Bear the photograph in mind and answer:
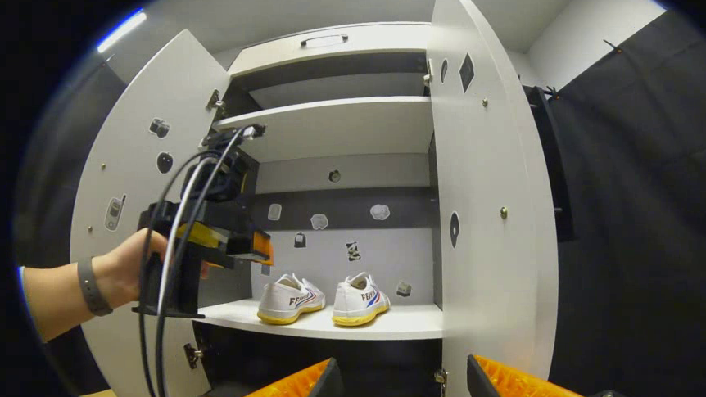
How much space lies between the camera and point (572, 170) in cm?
72.4

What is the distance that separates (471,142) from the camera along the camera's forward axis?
221 millimetres

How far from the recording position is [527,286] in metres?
0.110

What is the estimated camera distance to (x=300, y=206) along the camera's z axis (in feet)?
2.356

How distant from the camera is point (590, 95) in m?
0.618

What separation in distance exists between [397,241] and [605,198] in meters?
0.717

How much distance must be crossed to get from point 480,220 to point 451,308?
158mm

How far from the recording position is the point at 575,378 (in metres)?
0.423

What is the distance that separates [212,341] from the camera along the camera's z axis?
1.428ft

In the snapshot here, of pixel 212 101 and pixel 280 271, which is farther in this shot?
pixel 280 271

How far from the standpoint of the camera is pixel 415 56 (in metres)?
0.507

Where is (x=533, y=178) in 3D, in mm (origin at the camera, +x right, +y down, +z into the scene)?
(95, -16, 116)

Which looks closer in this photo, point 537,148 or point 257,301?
point 537,148

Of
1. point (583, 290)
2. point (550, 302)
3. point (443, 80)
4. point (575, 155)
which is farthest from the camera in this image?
point (575, 155)

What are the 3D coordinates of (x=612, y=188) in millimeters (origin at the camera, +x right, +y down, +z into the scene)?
(812, -84, 532)

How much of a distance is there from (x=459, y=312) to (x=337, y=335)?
8.30 inches

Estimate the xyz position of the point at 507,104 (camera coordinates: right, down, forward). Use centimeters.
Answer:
(9.3, -7.3, 13.7)

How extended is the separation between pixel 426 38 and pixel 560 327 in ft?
3.458

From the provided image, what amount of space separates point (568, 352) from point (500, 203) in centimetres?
90.8

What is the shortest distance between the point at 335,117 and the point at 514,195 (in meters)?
0.467

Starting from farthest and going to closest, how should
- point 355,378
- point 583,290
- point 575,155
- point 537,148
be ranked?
point 575,155
point 583,290
point 355,378
point 537,148

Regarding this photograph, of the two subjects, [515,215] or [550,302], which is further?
[515,215]

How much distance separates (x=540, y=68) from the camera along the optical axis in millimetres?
1431
